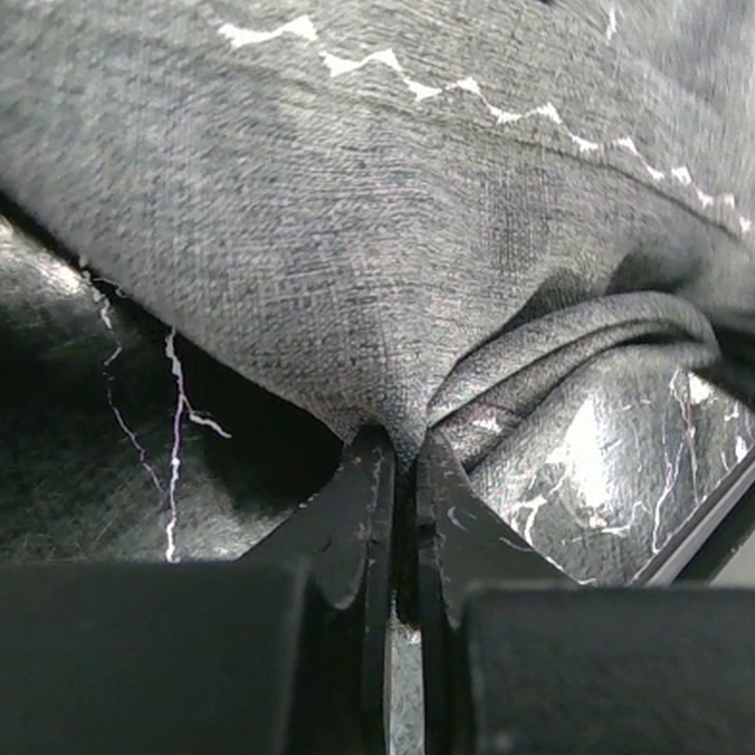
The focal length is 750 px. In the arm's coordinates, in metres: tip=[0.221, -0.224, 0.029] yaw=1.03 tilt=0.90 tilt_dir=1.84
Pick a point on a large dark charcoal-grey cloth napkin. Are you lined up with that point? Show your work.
Large dark charcoal-grey cloth napkin: at (438, 148)
Where the gripper would land if lowered vertically: (348, 415)
Gap right in the image ~ 0.011 m
Gap up in the image ~ 0.057 m
Image right, in the arm's axes = (cos(yaw), sin(yaw)) = (cos(1.03), sin(1.03)) = (0.515, 0.857)
Image up, in the arm's axes = (-sin(yaw), cos(yaw)) = (-0.857, 0.515)
Move = gap right * image right + gap up * image up = 0.011 * (0.515, 0.857) + 0.057 * (-0.857, 0.515) = (-0.043, 0.039) m
Goal = tip + move = (0.221, -0.224) + (-0.043, 0.039) = (0.178, -0.185) m
Distance to move = sqrt((-0.043)**2 + 0.039**2) = 0.058 m
Lined up (within 0.02 m)? 0.058 >= 0.02, so no
